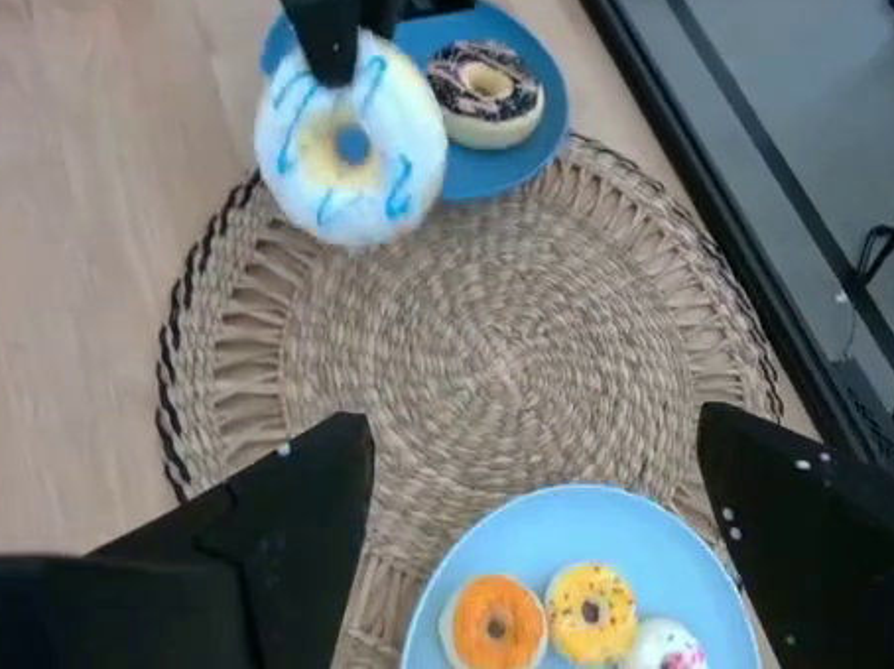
How far would the fingers have to move in a straight line to touch the white donut near (349,199)?
A. 0.8 inches
B. 7.0 inches
C. 1.6 inches
D. 3.3 inches
B
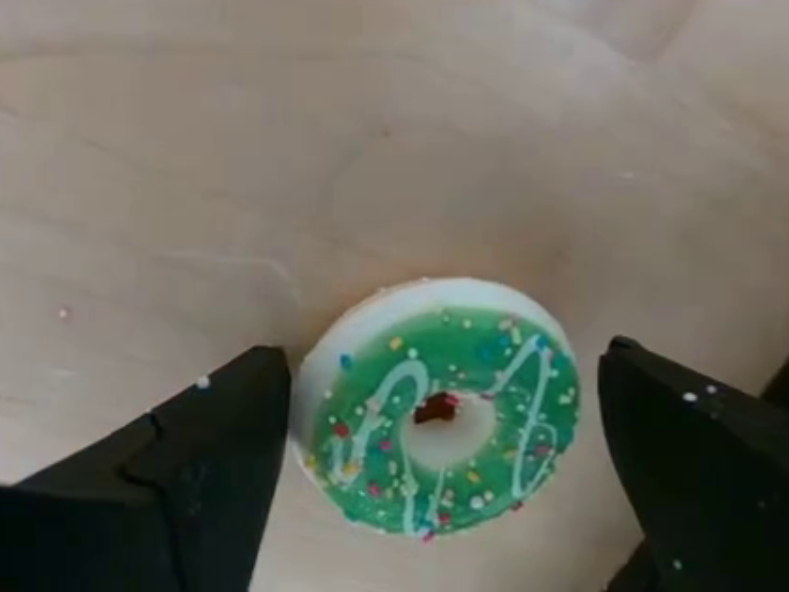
How far would the fingers have to move in a straight line to touch the tiny green donut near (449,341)?
A. 0.7 inches
B. 1.1 inches
A
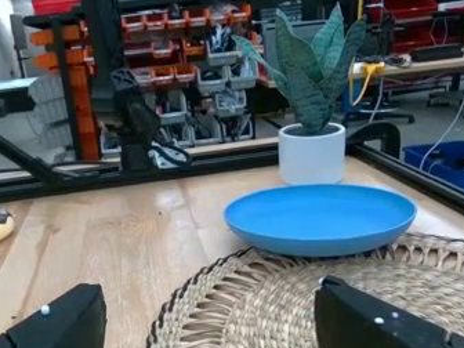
How far would the fingers have to move in a straight line to touch the plate near (310,220)?
A. 10.5 inches
B. 27.9 inches
C. 17.1 inches
D. 45.5 inches
C
